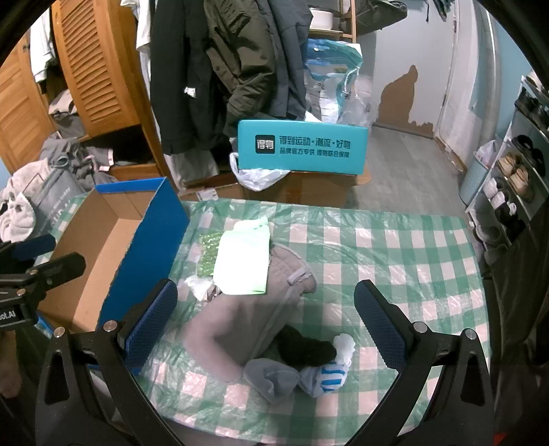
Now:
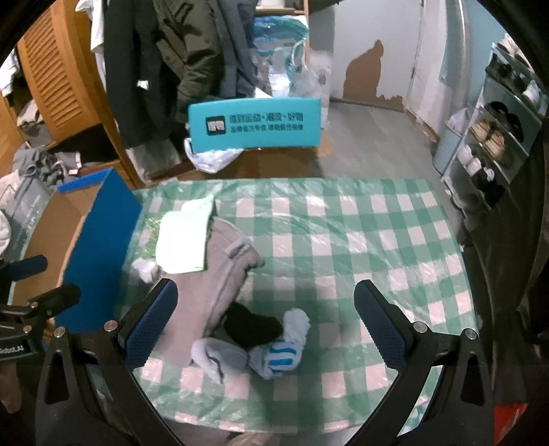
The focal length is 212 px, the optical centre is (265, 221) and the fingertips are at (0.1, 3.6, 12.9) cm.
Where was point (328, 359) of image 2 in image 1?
[365, 379]
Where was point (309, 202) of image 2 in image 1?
[358, 233]
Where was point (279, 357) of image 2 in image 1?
[330, 377]
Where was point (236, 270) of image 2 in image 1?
[294, 295]
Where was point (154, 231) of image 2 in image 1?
[208, 249]
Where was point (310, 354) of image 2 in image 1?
[352, 375]
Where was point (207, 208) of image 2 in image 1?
[265, 231]
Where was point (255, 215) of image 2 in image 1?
[307, 241]
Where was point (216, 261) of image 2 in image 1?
[276, 286]
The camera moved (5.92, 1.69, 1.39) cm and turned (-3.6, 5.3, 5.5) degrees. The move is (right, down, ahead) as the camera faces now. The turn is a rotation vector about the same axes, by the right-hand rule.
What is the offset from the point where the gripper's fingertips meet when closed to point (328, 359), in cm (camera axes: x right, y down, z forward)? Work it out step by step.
In image 1: (365, 379)
Lens distortion: too large to triangulate
Estimated depth ≈ 22.2 cm
Right of the camera ≈ 8.0 cm
Down from the camera ≈ 17.6 cm
From the fingertips = (right, down, depth) − fingertips = (8.0, 17.6, 22.2) − (0.1, 3.6, 12.9) = (7.9, 14.0, 9.3) cm
Between the fingers? no
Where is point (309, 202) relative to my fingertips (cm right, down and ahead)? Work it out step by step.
In image 1: (358, 233)
Lens distortion: too large to triangulate
Estimated depth ≈ 35.7 cm
Right of the camera ≈ 7.5 cm
Down from the camera ≈ -3.4 cm
From the fingertips = (right, down, depth) − fingertips = (7.5, -3.4, 35.7) − (0.1, 3.6, 12.9) = (7.4, -7.0, 22.8) cm
Between the fingers? no
